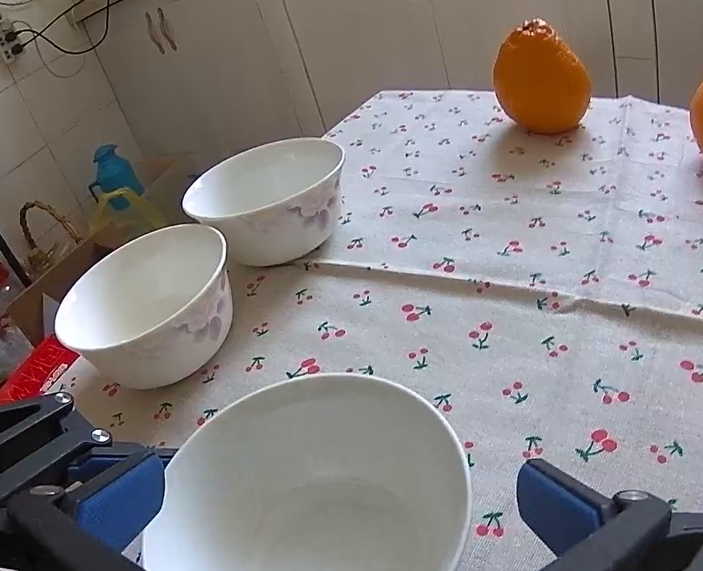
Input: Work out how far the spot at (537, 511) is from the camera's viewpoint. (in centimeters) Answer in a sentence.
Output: The depth is 11.1cm.
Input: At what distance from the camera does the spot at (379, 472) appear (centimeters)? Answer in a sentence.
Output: It's about 16.2cm away.
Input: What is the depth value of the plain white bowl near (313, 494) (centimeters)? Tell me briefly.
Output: Roughly 17.0cm from the viewpoint.
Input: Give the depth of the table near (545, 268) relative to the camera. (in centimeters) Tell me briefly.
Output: 29.6cm or so.
